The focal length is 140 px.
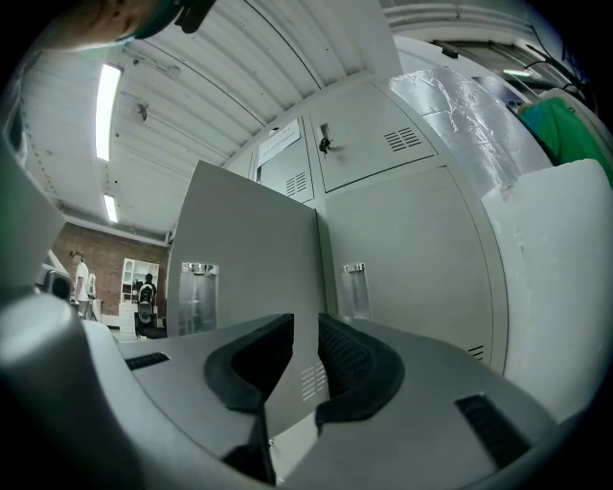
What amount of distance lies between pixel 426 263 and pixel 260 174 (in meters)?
0.580

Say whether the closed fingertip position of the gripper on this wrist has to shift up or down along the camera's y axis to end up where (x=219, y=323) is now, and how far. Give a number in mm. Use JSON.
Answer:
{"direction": "down", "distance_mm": 41}

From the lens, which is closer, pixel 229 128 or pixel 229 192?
pixel 229 192

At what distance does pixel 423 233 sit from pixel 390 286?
0.340ft

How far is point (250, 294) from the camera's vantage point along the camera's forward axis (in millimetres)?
177

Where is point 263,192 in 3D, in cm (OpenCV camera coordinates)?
(-7.1, -8.5, 24.0)

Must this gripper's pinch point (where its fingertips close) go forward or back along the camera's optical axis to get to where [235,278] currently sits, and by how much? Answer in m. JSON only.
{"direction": "forward", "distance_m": 0.062}

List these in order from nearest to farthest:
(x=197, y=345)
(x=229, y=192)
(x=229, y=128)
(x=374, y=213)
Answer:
1. (x=197, y=345)
2. (x=229, y=192)
3. (x=374, y=213)
4. (x=229, y=128)

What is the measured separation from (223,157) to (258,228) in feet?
7.078

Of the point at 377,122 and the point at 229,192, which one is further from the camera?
the point at 377,122

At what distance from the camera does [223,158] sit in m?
1.717

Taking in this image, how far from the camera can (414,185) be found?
0.221m

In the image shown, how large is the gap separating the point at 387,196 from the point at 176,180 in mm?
2912

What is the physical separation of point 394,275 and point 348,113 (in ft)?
1.551

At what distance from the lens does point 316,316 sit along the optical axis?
24.9 cm

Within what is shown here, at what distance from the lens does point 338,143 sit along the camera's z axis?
0.344m

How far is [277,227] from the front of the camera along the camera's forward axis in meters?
0.242

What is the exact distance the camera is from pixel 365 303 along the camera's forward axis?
21.5 centimetres

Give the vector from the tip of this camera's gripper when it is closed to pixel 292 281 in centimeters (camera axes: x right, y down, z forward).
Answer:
(-1.3, 1.3, 12.7)

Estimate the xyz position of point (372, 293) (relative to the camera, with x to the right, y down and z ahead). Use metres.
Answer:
(0.112, 0.086, 0.220)

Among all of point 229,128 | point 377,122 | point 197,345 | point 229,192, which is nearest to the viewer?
point 197,345

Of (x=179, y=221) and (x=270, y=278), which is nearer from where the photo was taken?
(x=179, y=221)

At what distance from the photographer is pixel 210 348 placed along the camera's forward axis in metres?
0.046

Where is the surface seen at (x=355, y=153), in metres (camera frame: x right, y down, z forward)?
(0.124, -0.214, 0.309)

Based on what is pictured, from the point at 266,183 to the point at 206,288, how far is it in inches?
16.83

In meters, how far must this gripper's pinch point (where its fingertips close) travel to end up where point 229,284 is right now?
0.100

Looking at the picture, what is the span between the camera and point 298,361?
193 mm
